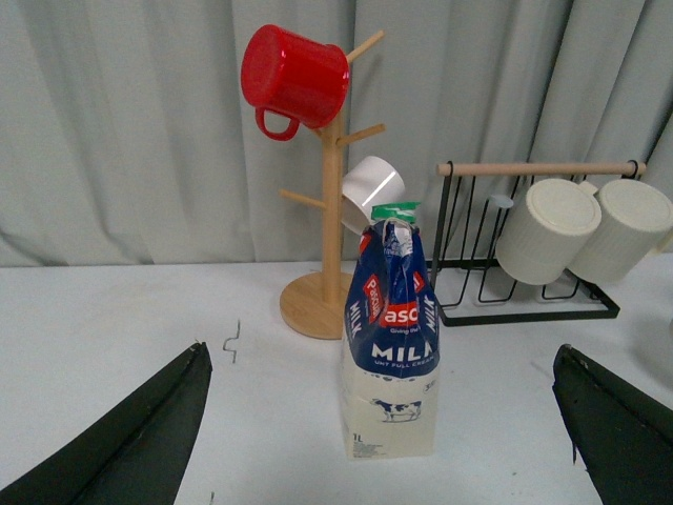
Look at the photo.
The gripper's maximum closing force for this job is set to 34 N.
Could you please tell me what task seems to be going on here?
Possibly picking up or arranging kitchen items
How wide do my fingers need to spread to hold the milk at <391, 337>?
7.4 cm.
What's the camera's distance to the milk at <391, 337>?
27.0 cm.
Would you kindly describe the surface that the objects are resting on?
They are on a white tabletop in front of a light grey curtain.
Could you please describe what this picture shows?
A milk package stands between two dark gripper fingers, with a wooden mug tree holding a red mug and a white mug and a black rack holding cream mugs behind it.
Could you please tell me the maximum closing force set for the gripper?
The maximum closing force is set to 34 N.
